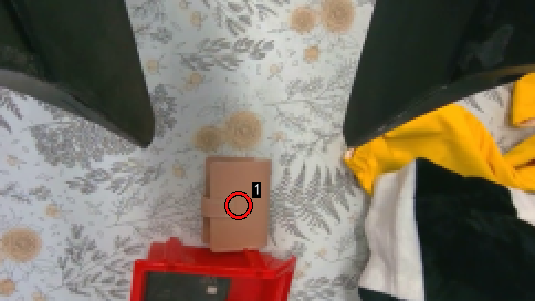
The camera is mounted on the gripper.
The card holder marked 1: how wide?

7.7 centimeters

